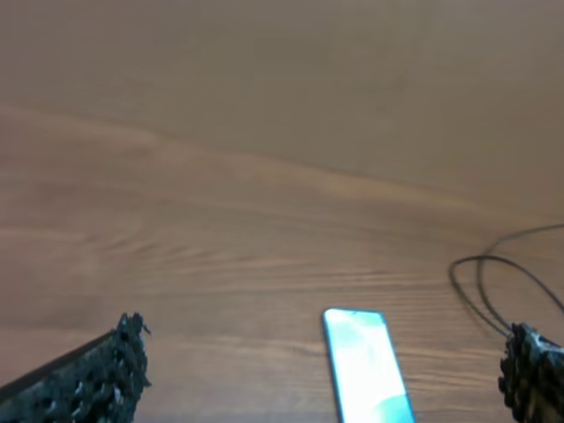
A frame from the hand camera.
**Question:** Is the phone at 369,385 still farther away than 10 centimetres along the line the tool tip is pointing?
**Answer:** yes

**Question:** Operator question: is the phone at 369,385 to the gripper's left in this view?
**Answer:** no

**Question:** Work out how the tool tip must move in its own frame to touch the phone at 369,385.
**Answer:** right by 3.9 centimetres, down by 24.7 centimetres, forward by 19.1 centimetres

